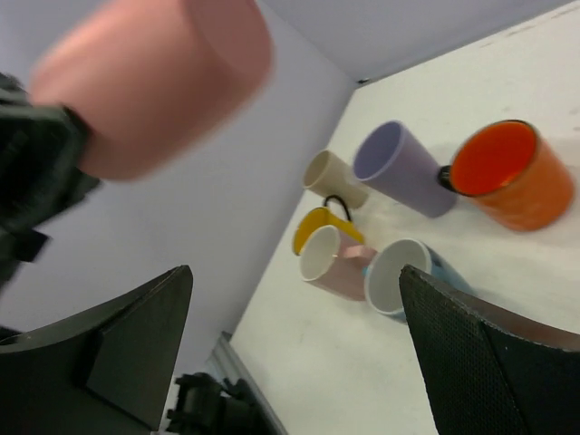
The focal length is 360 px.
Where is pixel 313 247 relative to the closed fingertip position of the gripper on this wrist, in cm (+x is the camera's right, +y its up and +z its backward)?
(2.4, -1.7, -35.5)

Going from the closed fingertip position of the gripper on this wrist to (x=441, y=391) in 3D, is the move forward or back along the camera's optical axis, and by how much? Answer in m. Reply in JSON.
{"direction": "back", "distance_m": 0.043}

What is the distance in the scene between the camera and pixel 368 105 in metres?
0.803

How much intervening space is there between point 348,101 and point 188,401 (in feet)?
2.564

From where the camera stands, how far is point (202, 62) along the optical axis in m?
0.127

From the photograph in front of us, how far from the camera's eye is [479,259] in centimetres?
39.8

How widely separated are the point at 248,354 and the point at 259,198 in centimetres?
35.7

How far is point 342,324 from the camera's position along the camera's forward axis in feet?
1.769

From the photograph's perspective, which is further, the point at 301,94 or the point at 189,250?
the point at 301,94

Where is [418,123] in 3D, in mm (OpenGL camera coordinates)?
(209, 172, -613)

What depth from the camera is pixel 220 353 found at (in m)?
0.816

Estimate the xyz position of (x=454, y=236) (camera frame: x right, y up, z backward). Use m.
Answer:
(0.195, -0.016, -0.441)

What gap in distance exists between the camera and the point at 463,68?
1.907 feet

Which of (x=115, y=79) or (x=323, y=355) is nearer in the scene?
(x=115, y=79)

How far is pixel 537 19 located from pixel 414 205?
32.3cm

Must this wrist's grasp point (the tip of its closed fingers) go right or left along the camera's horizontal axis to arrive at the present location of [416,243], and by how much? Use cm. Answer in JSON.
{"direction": "right", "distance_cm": 11.8}

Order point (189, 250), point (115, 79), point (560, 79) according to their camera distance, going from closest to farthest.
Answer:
point (115, 79)
point (560, 79)
point (189, 250)

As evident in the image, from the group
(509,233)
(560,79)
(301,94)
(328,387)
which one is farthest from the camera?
(301,94)

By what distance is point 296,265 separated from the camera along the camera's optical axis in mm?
738

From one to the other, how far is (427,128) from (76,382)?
60.8cm

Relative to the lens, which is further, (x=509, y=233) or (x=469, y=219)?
(x=469, y=219)

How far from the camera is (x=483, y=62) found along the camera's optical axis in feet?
1.796

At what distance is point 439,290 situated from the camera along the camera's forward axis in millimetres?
110

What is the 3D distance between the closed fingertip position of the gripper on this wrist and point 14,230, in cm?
15.2

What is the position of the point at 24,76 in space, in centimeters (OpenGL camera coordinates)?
(-50.9, 27.4, -65.9)

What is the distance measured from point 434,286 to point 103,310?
9.7cm

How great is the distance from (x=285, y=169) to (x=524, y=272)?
0.618 meters
